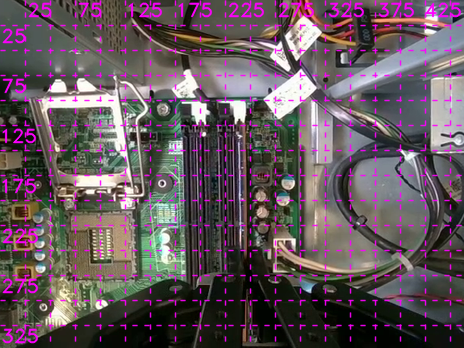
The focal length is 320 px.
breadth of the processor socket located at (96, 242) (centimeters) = 4
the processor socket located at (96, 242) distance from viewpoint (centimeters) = 19
